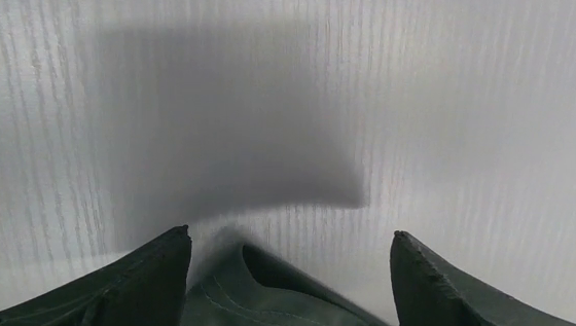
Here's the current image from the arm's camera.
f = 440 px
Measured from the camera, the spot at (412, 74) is 14.4 centimeters away.
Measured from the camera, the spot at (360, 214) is 16.1 centimeters away.
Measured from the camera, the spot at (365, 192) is 15.7 centimeters away.
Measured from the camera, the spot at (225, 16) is 12.7 centimeters away.
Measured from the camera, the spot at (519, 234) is 17.9 centimeters away.
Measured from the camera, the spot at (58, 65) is 12.4 centimeters away.
